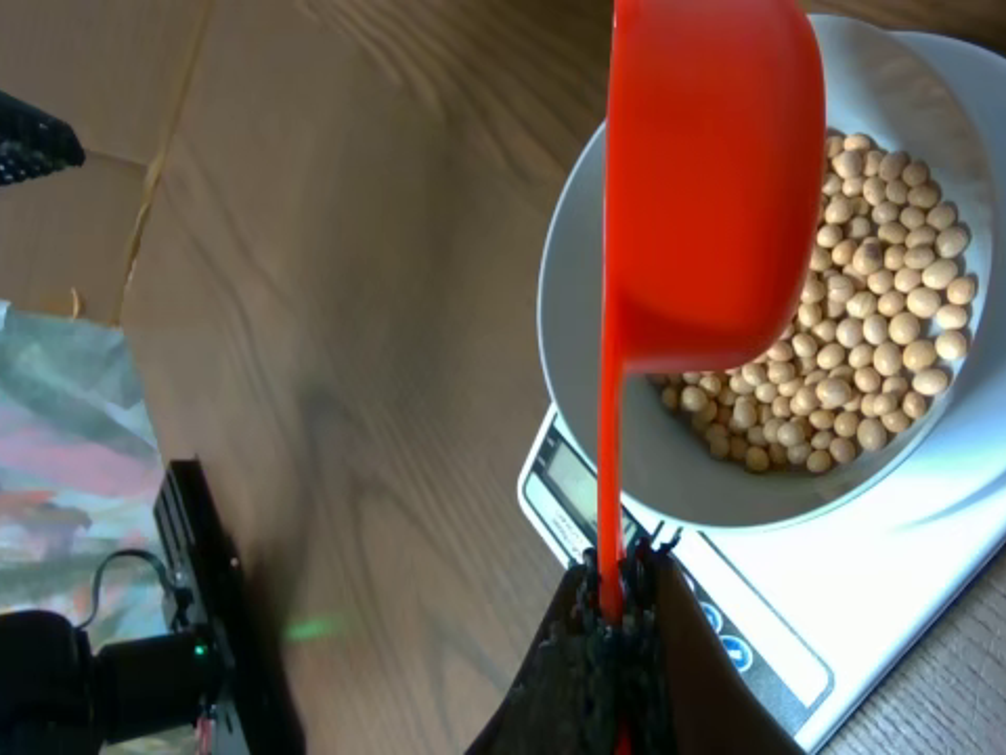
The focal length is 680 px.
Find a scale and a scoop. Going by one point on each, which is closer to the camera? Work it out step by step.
Scale: pixel (826, 590), depth ≈ 19.9 cm
Scoop: pixel (715, 116), depth ≈ 8.8 cm
Compare the depths: 8.8 < 19.9
Closer: scoop
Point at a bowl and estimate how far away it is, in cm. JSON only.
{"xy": [891, 101], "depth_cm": 16.3}
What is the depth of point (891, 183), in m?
0.17
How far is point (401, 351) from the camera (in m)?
0.40
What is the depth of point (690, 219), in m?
0.09
